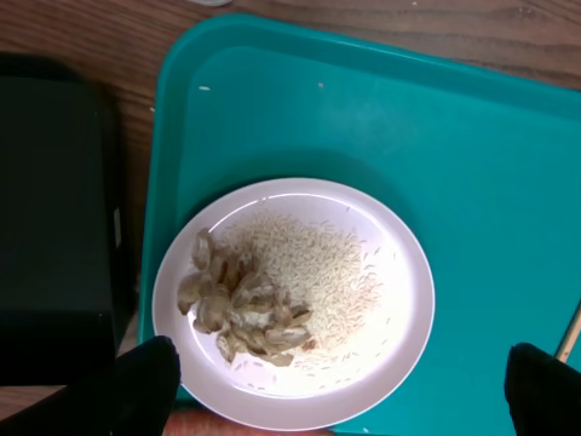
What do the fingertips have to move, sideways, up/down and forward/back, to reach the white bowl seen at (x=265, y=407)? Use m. left 0.057, down 0.179, forward 0.127
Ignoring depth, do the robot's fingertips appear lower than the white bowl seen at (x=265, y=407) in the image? no
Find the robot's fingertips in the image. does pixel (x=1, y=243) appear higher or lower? higher
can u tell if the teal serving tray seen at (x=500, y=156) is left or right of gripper right
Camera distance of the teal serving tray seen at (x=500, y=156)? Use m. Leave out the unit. 0.270
